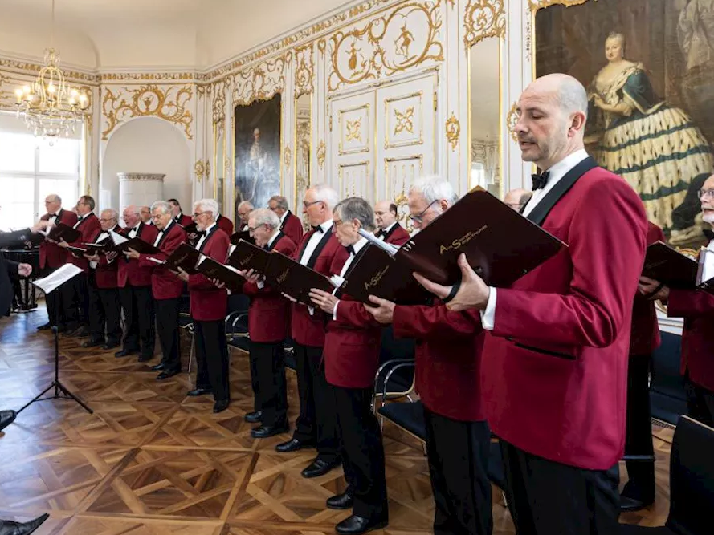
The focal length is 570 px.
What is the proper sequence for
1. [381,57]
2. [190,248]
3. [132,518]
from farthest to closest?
[381,57]
[190,248]
[132,518]

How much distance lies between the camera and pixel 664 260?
2755 millimetres

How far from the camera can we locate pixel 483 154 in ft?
19.3

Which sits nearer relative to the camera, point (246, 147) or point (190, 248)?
point (190, 248)

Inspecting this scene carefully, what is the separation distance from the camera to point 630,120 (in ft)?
15.8

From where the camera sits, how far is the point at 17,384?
530cm

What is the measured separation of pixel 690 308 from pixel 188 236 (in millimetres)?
4780

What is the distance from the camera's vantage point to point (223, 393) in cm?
472

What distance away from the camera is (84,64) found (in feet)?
34.2

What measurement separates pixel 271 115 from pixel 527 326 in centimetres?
807

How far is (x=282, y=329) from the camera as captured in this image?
13.9 feet

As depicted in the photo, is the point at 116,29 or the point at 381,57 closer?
the point at 381,57

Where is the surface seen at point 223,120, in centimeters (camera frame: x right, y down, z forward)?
(-243, -267, 1015)

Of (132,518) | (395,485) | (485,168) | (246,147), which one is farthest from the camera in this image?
(246,147)

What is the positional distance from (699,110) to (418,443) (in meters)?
3.23

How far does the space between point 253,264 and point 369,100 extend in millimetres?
4419

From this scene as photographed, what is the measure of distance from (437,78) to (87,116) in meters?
7.35

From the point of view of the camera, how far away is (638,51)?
483 centimetres

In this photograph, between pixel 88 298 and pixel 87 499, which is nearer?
pixel 87 499

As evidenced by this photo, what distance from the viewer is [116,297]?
6.89m

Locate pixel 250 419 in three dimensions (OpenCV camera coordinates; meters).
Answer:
(-0.85, 1.21, 4.46)

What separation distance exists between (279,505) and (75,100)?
667cm

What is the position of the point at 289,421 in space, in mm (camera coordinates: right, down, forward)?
(-549, 1241, 4541)
